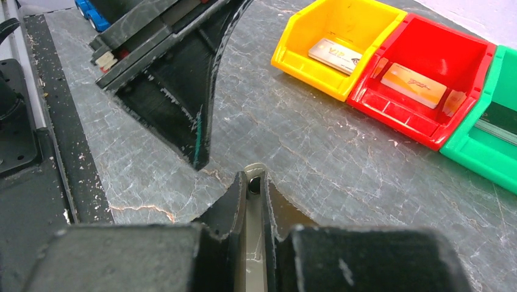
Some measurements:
The red bin at pixel (442, 53) sits toward which compass direction, west or east, if this photo was taken with the camera level and looking north?
east

Would moving the gripper rightward in the image take it from the gold VIP card at pixel (335, 55) toward the orange-gold VIP card at pixel (417, 86)?
yes

Suppose the gold VIP card at pixel (335, 55) is pushed on its right side, camera view. Does it slide toward the orange-gold VIP card at pixel (417, 86)?
no

After flipping this image so left swaps with right, is the red bin at pixel (442, 53) on the left or right?
left

